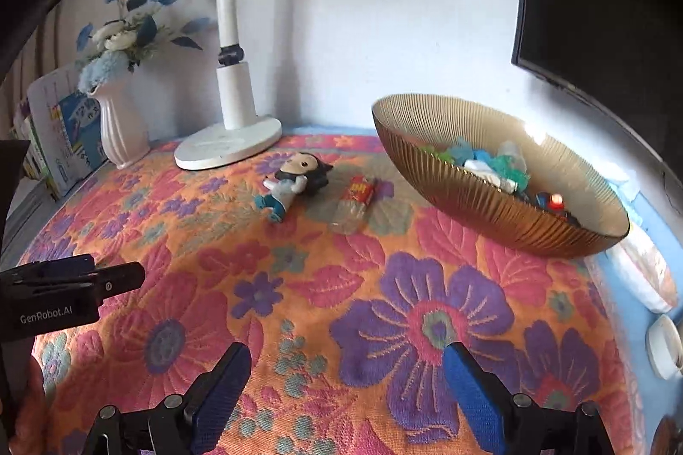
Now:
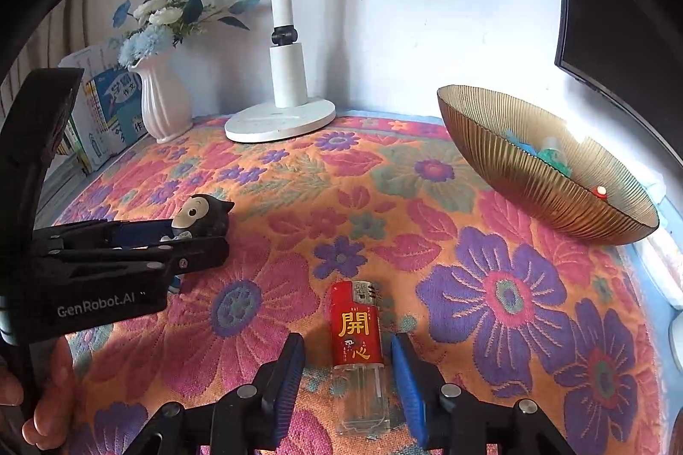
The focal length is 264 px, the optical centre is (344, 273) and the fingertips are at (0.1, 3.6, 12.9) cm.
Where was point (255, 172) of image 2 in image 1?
[194, 204]
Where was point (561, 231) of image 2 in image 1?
[513, 246]
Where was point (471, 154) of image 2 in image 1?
[405, 171]
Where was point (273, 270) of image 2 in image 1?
[197, 309]
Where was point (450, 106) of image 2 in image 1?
[381, 123]
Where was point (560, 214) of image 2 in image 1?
[503, 232]
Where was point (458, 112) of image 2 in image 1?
[388, 129]
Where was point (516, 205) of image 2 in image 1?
[461, 221]
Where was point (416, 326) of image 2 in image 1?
[326, 368]
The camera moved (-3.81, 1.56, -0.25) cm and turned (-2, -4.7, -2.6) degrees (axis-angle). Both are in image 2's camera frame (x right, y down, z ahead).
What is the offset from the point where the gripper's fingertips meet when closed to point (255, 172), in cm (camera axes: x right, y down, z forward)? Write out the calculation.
In image 1: (194, 204)
Lens distortion: too large to triangulate
Estimated depth ~ 22.7 cm
Right of the camera ~ -8.4 cm
Down from the camera ~ -9.6 cm
From the fingertips = (right, down, depth) - fingertips = (-8.4, -9.6, 22.7) - (0.1, 3.6, 12.9) = (-8.5, -13.2, 9.8) cm
Is that point where the fingertips would close? no
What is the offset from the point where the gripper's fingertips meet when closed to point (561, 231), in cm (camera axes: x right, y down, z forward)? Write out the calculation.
In image 1: (513, 246)
Lens distortion: too large to triangulate
Estimated depth ~ 16.1 cm
Right of the camera ~ 17.9 cm
Down from the camera ~ -3.5 cm
From the fingertips = (right, down, depth) - fingertips = (17.9, -3.5, 16.1) - (0.1, 3.6, 12.9) = (17.8, -7.1, 3.2) cm
Is that point where the fingertips would close? no
